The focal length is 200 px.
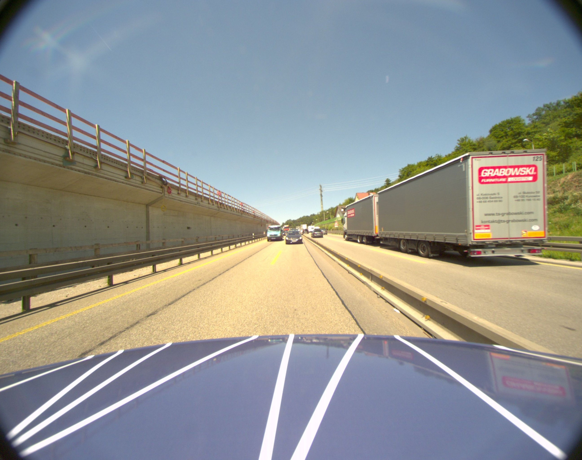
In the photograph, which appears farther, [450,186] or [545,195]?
[450,186]

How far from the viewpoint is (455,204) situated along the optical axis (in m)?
7.66

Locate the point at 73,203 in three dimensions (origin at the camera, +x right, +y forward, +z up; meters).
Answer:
(-9.58, 8.96, 1.28)

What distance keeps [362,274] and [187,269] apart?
8126 millimetres

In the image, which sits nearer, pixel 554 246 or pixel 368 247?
pixel 554 246

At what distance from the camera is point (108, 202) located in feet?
34.9

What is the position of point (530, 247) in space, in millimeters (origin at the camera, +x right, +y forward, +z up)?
(6963, 5959, -434)

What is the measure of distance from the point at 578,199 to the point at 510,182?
746 inches

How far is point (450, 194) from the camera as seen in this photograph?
7852mm

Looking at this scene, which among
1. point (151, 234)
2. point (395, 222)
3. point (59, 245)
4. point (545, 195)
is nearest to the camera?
point (545, 195)

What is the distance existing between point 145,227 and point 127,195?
2.72 meters

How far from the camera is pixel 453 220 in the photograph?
7832 millimetres

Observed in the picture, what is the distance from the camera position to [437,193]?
8772 millimetres

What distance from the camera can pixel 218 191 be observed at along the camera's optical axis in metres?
22.8

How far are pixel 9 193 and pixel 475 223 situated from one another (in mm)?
15763

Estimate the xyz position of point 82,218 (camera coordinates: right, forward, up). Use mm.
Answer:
(-9528, 9287, 609)

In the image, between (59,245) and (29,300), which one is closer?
(29,300)

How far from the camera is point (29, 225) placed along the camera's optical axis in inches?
292

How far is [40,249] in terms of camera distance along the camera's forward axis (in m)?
7.70

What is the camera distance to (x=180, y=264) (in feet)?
34.0

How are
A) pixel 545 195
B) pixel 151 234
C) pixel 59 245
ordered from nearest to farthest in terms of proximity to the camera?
pixel 545 195
pixel 59 245
pixel 151 234

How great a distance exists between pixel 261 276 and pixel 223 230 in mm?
20974

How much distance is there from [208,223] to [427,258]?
2030 cm
